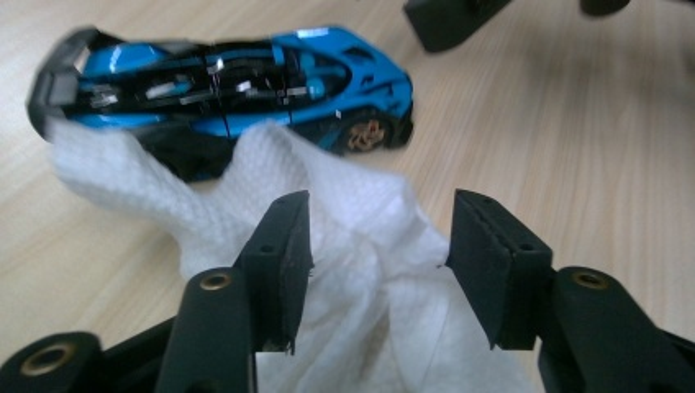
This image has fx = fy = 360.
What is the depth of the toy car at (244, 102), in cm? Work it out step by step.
Physical size ≈ 14.6 cm
Edge pixels: (28, 104), (410, 102)
Size in the image = √((410 - 28)² + (104 - 102)²) = 382 px
Depth = focal length × physical size / size in the image = 360 × 14.6 / 382 = 13.8 cm
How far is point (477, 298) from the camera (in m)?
0.08
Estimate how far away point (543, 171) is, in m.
0.17
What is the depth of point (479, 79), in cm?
20.5
